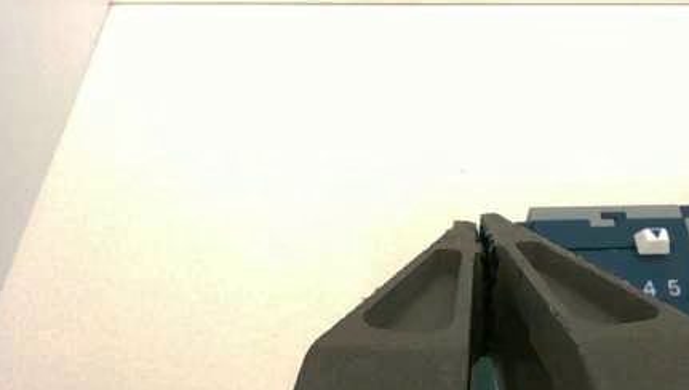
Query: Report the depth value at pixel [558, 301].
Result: 3.7 inches.
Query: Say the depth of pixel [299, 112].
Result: 23.6 inches.
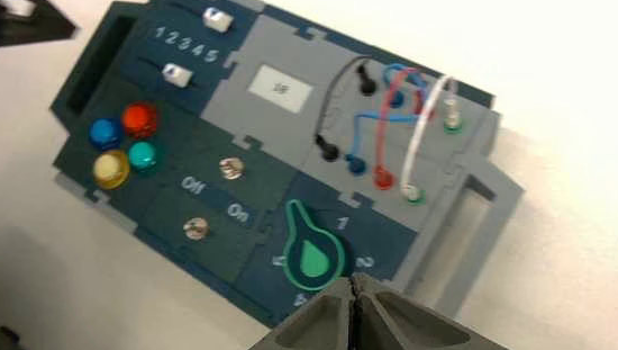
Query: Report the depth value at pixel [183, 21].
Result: 16.8 inches.
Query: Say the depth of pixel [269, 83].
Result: 15.2 inches.
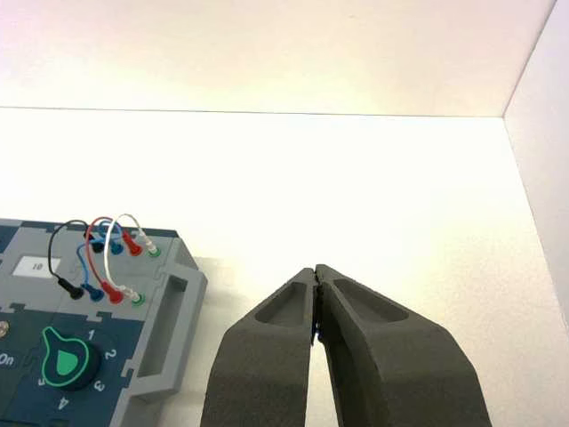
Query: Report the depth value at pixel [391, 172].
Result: 23.3 inches.
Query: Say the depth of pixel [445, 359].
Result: 2.9 inches.
